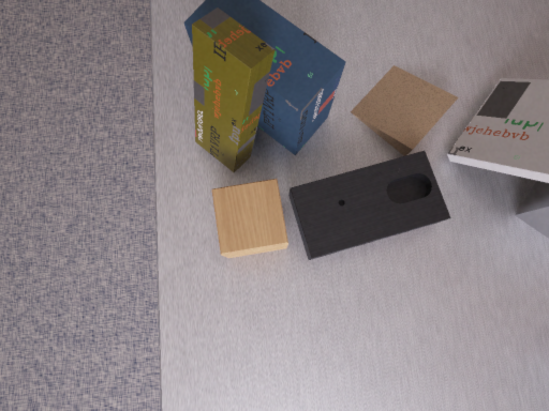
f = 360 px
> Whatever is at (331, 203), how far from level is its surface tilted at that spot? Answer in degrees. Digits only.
0
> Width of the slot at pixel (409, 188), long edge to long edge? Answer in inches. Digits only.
1
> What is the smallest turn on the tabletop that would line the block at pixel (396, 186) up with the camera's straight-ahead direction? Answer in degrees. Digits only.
74
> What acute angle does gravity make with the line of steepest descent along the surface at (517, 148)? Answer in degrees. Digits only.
47
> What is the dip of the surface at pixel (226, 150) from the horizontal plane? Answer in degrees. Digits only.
73
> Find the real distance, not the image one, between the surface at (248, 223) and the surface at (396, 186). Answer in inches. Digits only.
6
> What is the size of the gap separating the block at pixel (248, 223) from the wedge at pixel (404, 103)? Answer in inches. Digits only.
4
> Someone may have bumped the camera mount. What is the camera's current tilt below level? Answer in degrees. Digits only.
79
